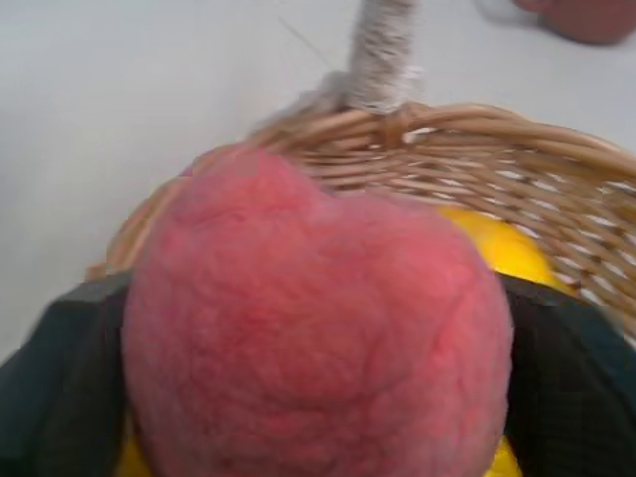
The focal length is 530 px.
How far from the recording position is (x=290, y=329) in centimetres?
6.2

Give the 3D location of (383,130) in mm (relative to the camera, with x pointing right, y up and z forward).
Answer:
(23, 39, 193)

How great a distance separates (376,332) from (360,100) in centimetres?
13.4

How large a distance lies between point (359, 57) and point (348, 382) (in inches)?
5.37

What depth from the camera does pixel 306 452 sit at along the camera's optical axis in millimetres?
62

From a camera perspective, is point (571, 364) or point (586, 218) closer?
point (571, 364)

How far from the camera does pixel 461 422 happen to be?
67 mm

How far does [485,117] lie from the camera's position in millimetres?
198

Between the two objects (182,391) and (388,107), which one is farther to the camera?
(388,107)

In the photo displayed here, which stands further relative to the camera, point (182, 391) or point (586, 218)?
point (586, 218)

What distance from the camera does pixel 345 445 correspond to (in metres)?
0.062

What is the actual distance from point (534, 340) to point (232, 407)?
0.142 feet

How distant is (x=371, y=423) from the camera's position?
62mm

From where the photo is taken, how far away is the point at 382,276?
0.216 feet

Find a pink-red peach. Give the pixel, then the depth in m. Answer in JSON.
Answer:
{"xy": [314, 361], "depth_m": 0.061}

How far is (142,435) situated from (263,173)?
0.133 feet

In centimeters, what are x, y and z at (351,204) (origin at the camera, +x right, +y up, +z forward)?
(0.5, 0.5, 7.7)

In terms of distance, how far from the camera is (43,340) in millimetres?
63
